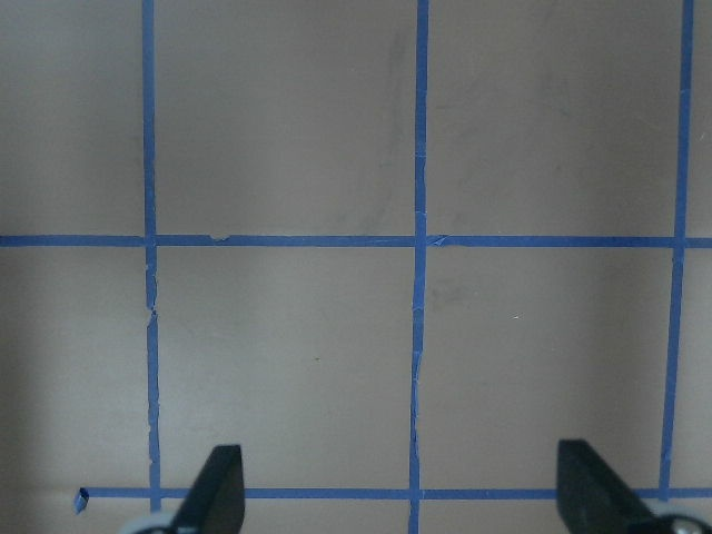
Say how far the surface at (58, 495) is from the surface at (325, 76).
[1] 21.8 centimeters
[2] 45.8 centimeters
2

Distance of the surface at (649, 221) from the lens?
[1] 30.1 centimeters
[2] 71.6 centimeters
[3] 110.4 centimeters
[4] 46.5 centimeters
4

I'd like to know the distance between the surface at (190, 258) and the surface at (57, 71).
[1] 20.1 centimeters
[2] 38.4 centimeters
1

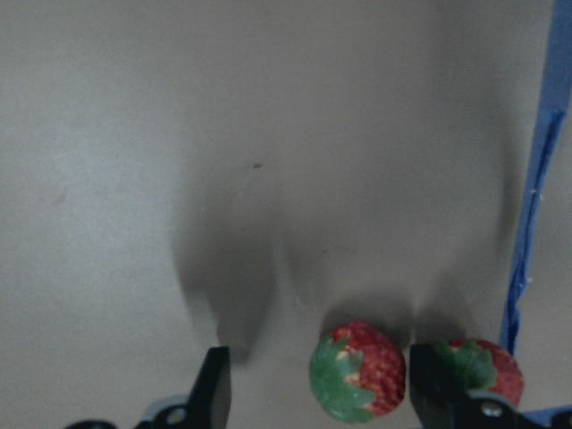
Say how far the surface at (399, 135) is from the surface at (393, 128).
0.3 centimeters

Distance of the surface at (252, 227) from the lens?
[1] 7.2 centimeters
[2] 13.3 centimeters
2

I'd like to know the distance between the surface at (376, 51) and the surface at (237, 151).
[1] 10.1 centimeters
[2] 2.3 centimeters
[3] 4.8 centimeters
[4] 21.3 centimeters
3

